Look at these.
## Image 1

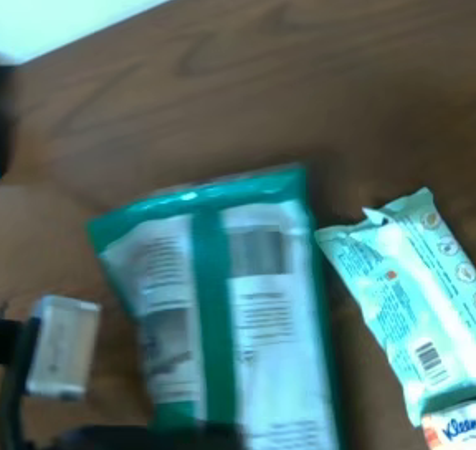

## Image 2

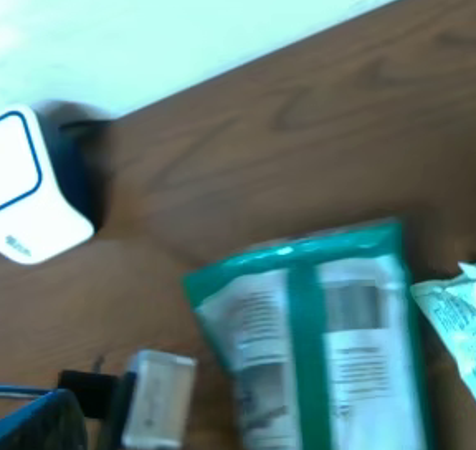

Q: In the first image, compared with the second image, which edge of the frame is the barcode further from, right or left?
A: right
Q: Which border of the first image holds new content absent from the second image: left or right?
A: right
